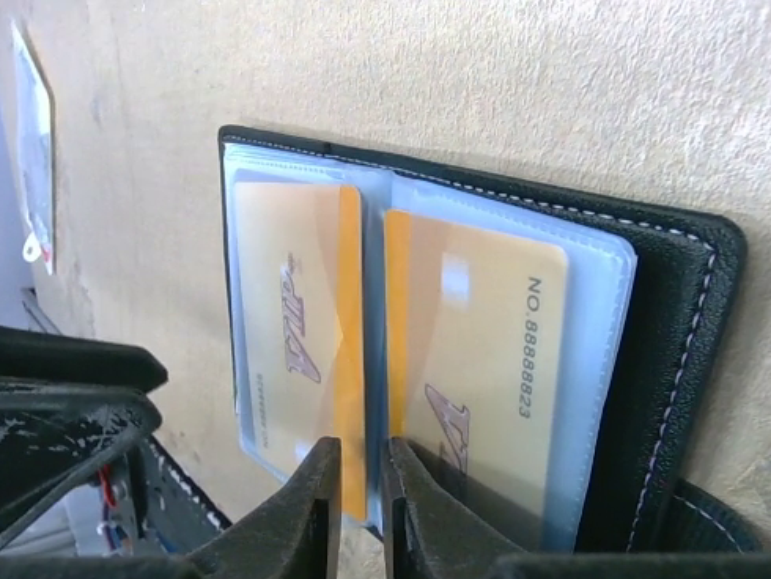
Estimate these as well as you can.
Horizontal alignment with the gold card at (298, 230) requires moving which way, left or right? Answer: left
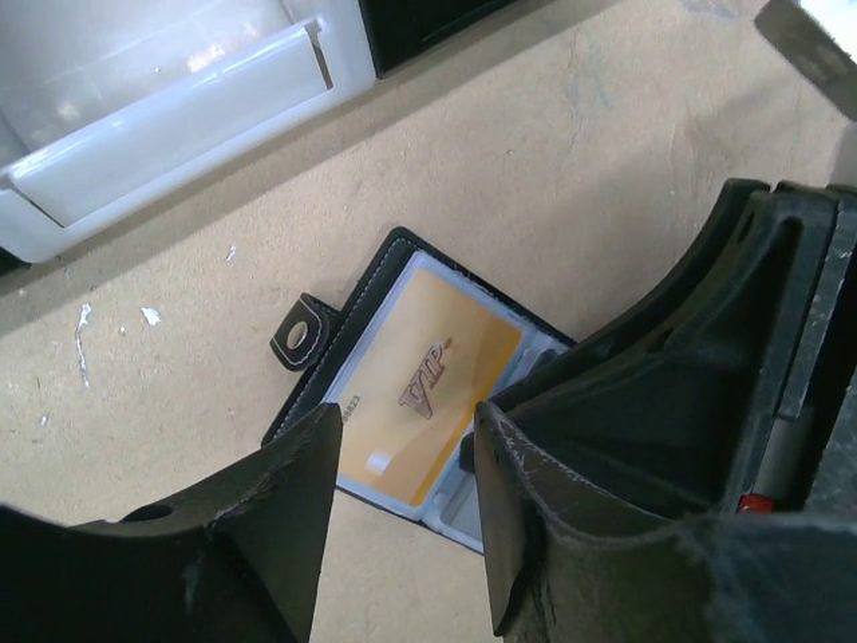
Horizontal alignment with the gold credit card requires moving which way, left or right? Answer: right
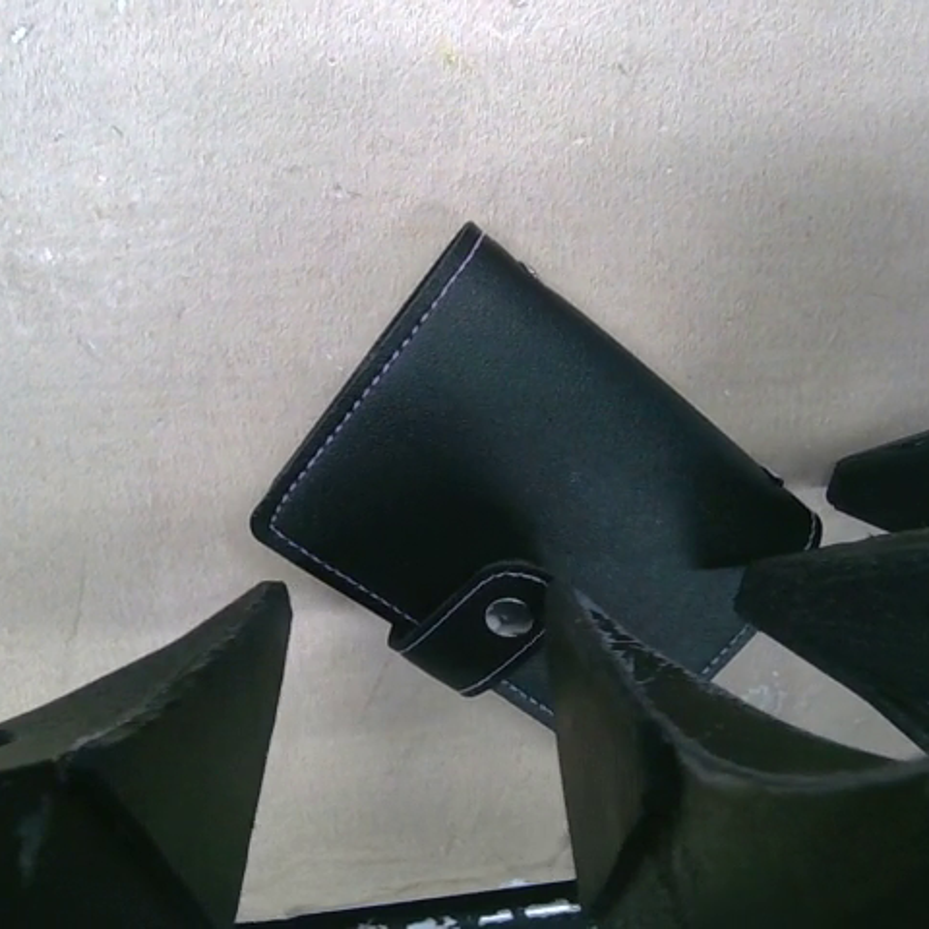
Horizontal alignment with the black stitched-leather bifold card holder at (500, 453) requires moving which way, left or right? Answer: right
